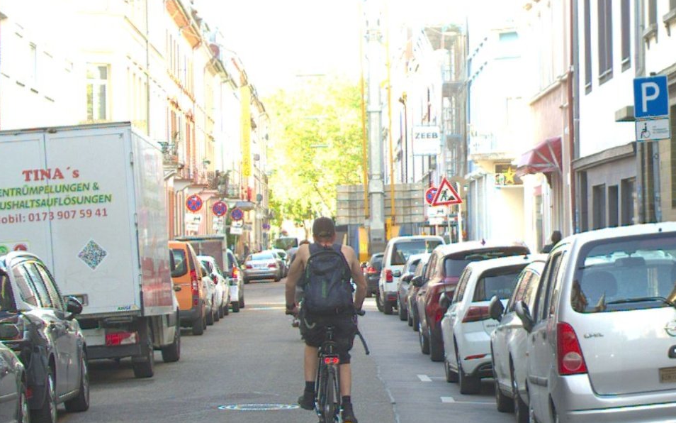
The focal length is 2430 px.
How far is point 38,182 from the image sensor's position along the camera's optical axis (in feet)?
99.1

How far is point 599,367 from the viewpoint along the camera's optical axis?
15468mm

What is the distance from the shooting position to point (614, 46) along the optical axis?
47.9 metres

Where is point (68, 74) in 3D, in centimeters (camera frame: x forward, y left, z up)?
(5732, 634, 319)

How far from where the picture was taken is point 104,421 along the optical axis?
2286cm

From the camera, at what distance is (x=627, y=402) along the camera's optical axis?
15.5m

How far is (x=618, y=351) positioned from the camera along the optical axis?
15491 millimetres

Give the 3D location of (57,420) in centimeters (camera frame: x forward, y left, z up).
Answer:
(2118, 245, -181)

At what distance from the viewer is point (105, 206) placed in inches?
1187

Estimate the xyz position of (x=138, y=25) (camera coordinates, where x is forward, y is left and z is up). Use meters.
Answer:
(79.63, 6.51, 6.04)

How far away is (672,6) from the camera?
40.2 m

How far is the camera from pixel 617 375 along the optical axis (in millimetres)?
15568
